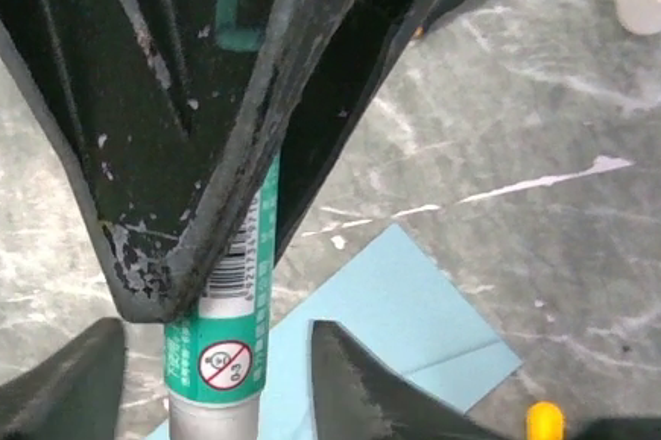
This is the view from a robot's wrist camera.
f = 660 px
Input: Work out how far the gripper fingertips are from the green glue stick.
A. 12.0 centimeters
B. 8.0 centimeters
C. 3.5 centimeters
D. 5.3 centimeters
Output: C.
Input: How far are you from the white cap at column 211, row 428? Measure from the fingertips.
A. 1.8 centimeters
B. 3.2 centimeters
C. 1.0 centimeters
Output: B.
